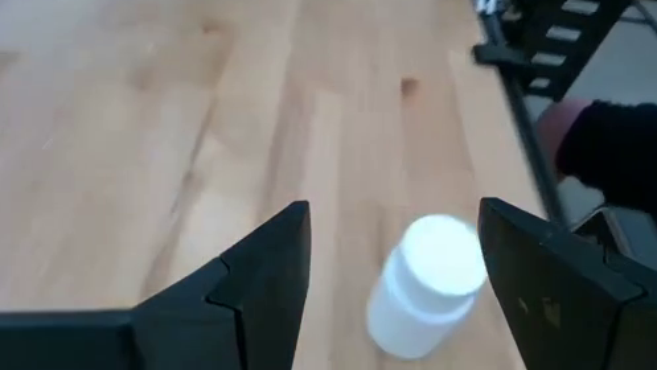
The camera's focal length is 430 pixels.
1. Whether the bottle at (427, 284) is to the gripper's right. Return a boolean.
true
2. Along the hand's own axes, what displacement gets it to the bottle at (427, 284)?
right 1.8 cm, down 5.2 cm and forward 3.7 cm
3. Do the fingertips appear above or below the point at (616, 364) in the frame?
above
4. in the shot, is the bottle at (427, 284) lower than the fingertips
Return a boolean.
true
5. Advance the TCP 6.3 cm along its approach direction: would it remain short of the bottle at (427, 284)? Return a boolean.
false
